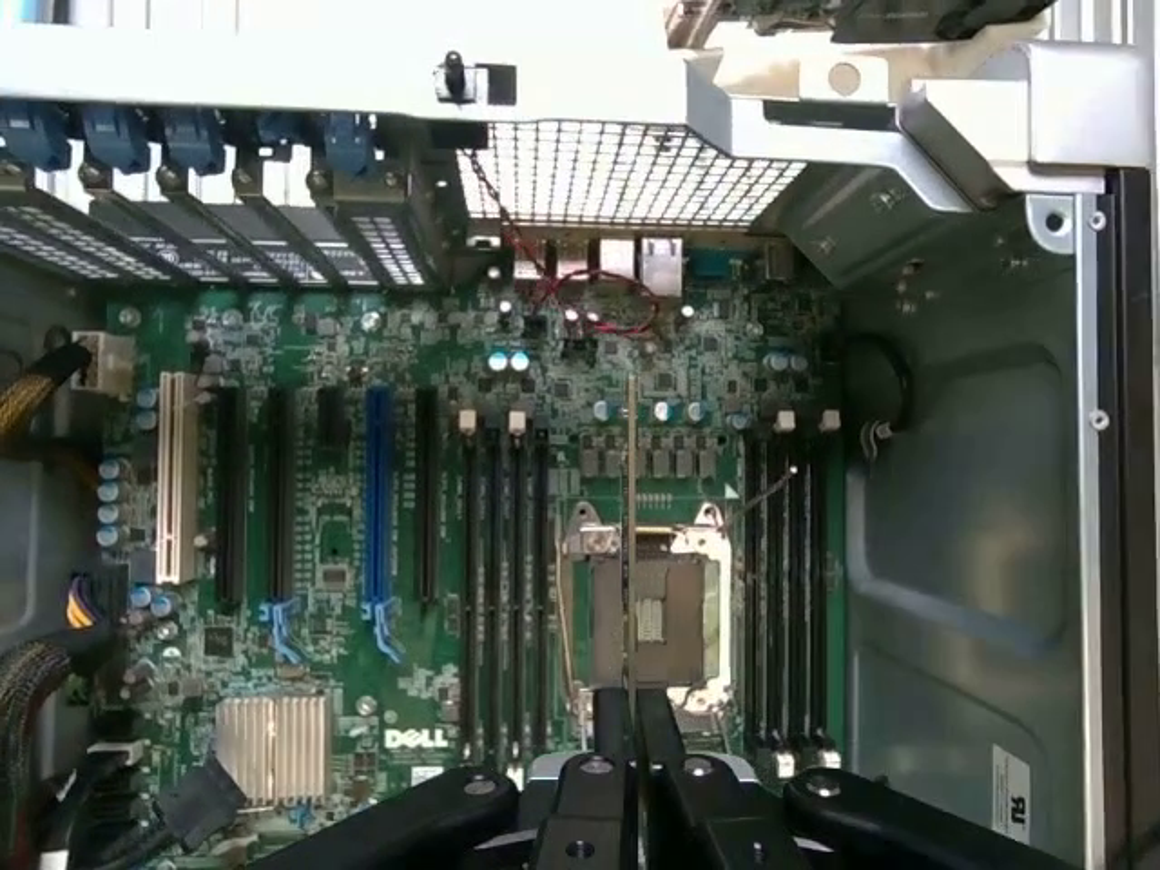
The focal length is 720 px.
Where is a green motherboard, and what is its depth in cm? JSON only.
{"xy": [385, 608], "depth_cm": 29.6}
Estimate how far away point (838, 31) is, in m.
0.312
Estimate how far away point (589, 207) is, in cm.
26.5
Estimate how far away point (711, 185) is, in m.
0.244
